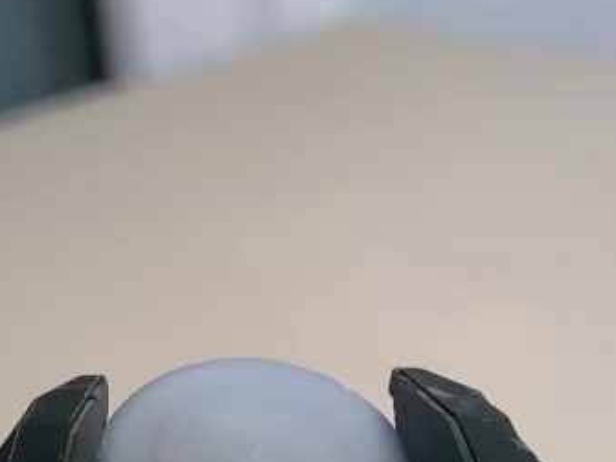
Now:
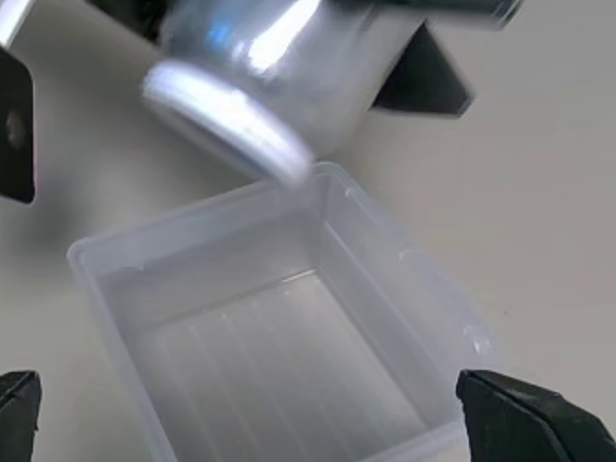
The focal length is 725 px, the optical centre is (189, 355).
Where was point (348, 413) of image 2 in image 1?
out of view
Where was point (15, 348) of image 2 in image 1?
out of view
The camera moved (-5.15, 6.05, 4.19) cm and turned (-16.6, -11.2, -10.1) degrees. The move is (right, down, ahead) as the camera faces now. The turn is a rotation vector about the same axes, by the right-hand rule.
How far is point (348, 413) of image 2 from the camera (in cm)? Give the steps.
Match in image 1: out of view, so can't triangulate
Depth by eye: about 23.9 cm
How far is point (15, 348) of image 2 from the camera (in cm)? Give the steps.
Match in image 1: out of view, so can't triangulate
Depth by eye: about 27.2 cm
